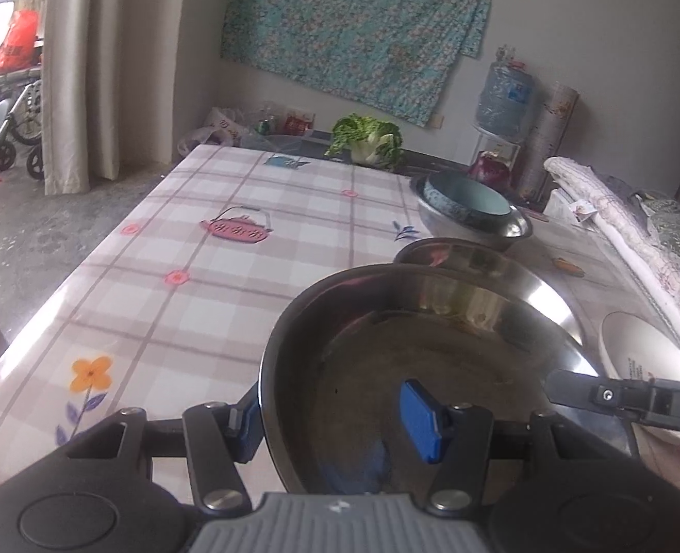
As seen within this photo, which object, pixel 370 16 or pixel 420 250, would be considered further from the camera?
pixel 370 16

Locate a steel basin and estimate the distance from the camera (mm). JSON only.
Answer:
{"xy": [438, 359], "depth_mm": 195}

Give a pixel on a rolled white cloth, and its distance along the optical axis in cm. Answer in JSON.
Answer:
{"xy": [644, 235], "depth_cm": 58.5}

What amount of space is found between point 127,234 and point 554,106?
88.40 inches

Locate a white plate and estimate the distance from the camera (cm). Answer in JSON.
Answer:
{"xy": [644, 359], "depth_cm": 33.9}

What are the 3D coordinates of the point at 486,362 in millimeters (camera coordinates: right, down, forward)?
(83, 47, 201)

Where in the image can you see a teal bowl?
[469, 204]

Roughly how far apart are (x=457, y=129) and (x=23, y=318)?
7.419 feet

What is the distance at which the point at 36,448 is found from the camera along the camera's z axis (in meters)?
0.161

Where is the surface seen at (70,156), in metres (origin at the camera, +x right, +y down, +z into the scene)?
(-1.073, -0.499, 1.208)

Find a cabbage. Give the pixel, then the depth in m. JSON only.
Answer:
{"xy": [368, 140], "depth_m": 0.744}

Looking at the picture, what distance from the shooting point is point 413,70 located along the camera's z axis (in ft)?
6.246

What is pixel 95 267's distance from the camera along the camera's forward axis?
30.4 cm

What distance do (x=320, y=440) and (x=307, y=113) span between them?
2183mm

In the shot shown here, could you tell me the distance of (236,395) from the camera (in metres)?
0.234

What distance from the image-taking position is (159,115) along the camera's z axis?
4.942ft

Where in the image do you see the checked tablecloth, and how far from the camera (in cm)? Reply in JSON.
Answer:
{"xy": [232, 266], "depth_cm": 34.3}

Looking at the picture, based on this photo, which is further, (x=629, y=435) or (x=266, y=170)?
(x=266, y=170)

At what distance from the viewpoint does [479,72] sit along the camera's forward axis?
187.7 cm

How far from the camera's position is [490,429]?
83 mm

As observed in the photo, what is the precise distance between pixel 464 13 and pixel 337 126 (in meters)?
1.637

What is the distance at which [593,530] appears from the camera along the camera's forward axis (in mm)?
42

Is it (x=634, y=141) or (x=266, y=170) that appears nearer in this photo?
(x=266, y=170)
